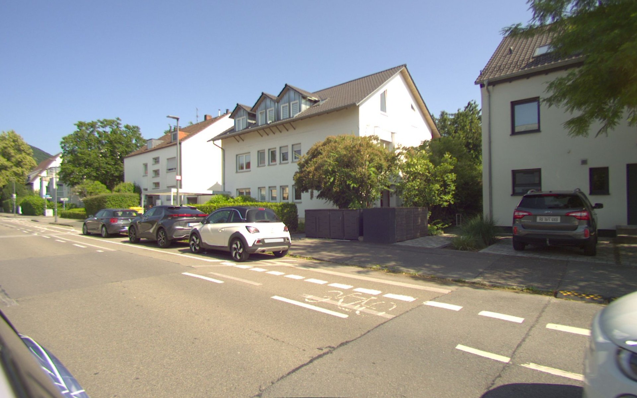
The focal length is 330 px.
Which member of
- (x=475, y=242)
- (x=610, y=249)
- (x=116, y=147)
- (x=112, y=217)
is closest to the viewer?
(x=610, y=249)

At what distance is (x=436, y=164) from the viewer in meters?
14.3

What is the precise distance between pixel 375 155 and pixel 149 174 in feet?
108

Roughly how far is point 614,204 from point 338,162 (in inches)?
387

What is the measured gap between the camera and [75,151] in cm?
5164

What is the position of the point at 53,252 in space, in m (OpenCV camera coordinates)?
(-7.16, 1.47, 9.12)

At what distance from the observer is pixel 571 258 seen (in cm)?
727

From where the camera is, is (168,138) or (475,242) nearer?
(475,242)

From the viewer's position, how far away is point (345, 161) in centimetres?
1269

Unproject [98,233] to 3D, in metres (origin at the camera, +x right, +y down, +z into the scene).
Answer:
(-10.39, 1.69, 15.97)

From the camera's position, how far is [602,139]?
1199 centimetres

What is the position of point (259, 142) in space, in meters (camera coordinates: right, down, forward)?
(-4.09, -4.07, 25.06)

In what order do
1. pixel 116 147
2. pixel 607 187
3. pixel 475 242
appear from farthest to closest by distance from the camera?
1. pixel 116 147
2. pixel 607 187
3. pixel 475 242

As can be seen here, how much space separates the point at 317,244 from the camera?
10.3m

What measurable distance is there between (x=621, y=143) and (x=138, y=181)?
4291cm

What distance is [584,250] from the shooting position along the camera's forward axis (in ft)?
26.4

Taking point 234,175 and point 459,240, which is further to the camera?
point 234,175

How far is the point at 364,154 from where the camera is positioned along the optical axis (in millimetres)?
12406

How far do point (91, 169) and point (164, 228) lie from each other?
152 feet

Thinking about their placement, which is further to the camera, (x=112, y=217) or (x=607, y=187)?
(x=112, y=217)

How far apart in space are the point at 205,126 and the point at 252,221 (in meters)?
29.2

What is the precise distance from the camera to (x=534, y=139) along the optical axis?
13373 mm

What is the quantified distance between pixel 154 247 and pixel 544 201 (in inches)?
439
